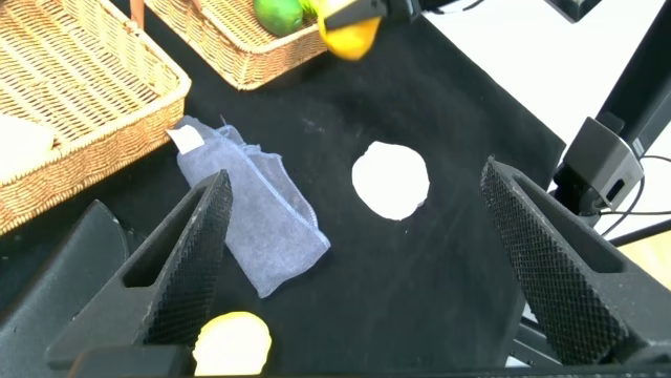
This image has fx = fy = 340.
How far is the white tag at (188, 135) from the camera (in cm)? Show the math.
True size ≈ 2.5 cm
Opposite edges: (175, 143), (197, 131)
Size in pixels = √((197 − 175)² + (143 − 131)²) = 25 px
Depth = focal length × true size ÷ size in pixels = 340 × 2.5 ÷ 25 = 34.0 cm
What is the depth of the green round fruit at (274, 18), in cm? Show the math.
True size ≈ 6.6 cm
Opposite edges: (257, 18), (302, 18)
Size in pixels = 302 − 257 = 45 px
Depth = focal length × true size ÷ size in pixels = 340 × 6.6 ÷ 45 = 49.9 cm
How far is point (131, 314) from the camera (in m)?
0.07
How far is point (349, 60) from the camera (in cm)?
58.7
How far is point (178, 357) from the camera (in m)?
0.06
